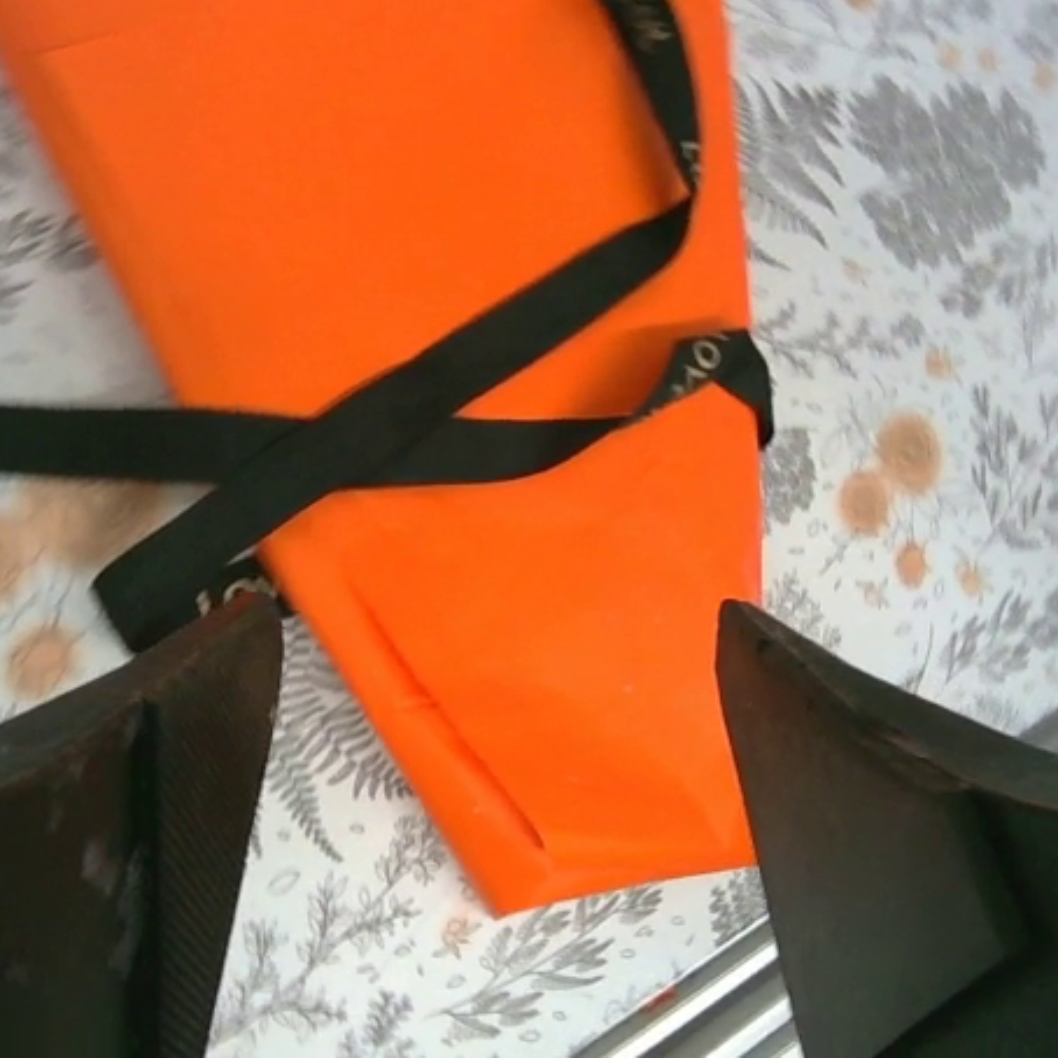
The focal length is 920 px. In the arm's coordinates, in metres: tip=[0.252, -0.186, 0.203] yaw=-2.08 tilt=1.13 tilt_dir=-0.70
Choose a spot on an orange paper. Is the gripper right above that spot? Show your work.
Orange paper: pixel (322, 147)
Going straight down, the gripper lands at: (302, 663)
Error right in the picture ~ -0.011 m (measured parallel to the ground, though from here the point appears right of the landing spot)
Error up in the picture ~ 0.169 m
Picture right, in the arm's axes = (cos(yaw), sin(yaw)) = (cos(-2.08), sin(-2.08)) = (-0.487, -0.873)
Picture up, in the arm's axes = (-sin(yaw), cos(yaw)) = (0.873, -0.487)
Move = error right * picture right + error up * picture up = -0.011 * (-0.487, -0.873) + 0.169 * (0.873, -0.487) = (0.153, -0.073) m
Goal = tip + move = (0.252, -0.186) + (0.153, -0.073) = (0.405, -0.259) m
Distance to move = sqrt(0.153**2 + (-0.073)**2) = 0.170 m
Lined up (within 0.02 m)? 0.170 >= 0.02, so no
